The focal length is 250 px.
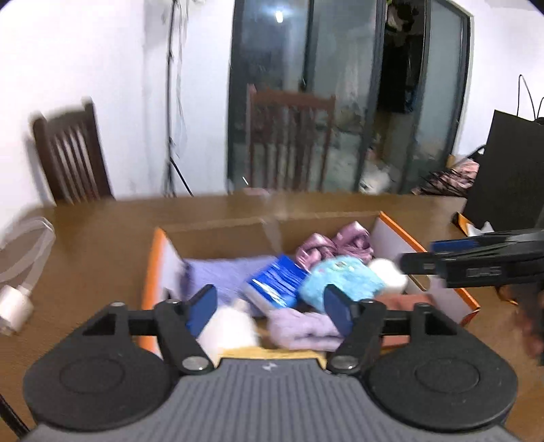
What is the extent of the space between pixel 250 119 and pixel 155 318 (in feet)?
3.627

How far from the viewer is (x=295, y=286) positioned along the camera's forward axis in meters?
0.287

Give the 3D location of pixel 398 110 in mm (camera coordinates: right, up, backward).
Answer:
(1520, 1399, -2524)

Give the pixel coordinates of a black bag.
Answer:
[510, 170]

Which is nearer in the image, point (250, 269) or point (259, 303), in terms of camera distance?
point (259, 303)

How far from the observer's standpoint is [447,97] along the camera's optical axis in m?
1.802

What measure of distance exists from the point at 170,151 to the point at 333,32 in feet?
4.966

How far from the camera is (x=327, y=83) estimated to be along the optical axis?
5.678 feet

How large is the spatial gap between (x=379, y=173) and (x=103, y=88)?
2502mm

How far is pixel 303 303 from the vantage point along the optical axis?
0.279 m

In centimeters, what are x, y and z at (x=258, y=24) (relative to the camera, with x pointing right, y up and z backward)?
(-8.6, 145.7, -139.9)

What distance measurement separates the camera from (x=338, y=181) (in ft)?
7.355

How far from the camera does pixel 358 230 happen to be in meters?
0.355

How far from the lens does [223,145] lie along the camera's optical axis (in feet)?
5.693

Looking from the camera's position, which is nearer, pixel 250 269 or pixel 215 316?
pixel 215 316

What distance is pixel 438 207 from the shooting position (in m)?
0.611

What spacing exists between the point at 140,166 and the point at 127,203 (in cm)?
121.7

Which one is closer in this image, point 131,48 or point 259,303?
point 259,303
